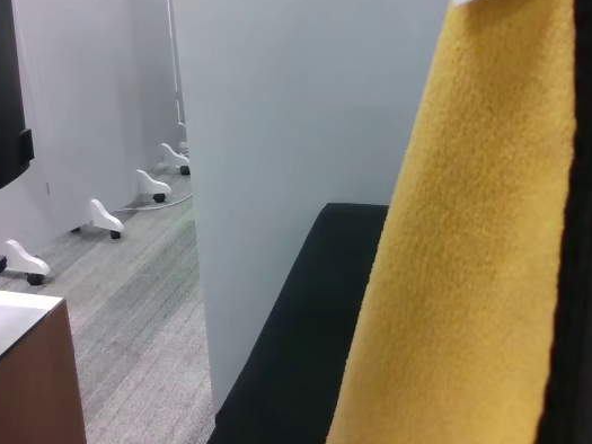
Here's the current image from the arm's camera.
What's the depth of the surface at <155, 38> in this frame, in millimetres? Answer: 2766 millimetres.
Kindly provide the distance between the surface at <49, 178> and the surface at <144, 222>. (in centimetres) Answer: 42 centimetres.
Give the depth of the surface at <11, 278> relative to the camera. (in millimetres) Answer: 2090 millimetres.
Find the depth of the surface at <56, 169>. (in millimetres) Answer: 2184 millimetres.
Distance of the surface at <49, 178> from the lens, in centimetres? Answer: 215 centimetres.
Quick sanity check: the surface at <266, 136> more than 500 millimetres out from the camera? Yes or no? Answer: Yes.
